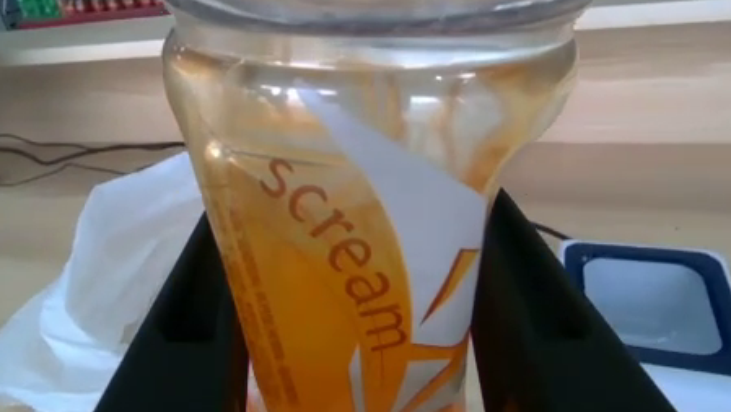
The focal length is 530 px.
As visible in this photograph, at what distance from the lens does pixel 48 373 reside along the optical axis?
0.26 metres

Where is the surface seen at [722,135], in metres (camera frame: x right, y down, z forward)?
(0.366, -0.072, 0.575)

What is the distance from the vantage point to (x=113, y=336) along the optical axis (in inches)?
13.09

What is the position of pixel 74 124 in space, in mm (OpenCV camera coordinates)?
(-422, -117, 721)

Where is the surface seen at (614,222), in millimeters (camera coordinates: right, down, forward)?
(217, 15, 482)

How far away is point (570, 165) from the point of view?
574mm

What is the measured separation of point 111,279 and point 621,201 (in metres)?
0.45

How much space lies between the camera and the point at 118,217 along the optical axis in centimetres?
36.1

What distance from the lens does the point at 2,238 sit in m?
0.51

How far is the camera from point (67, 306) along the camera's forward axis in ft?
0.99

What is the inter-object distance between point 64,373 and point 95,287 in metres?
0.07

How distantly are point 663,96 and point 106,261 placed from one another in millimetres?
554

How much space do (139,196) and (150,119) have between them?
34.7cm

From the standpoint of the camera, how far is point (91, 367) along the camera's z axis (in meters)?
0.29

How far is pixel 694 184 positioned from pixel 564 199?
4.72 inches

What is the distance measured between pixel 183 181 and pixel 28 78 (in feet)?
1.52

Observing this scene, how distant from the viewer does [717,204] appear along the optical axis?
490 millimetres

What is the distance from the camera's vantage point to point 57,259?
1.548 ft
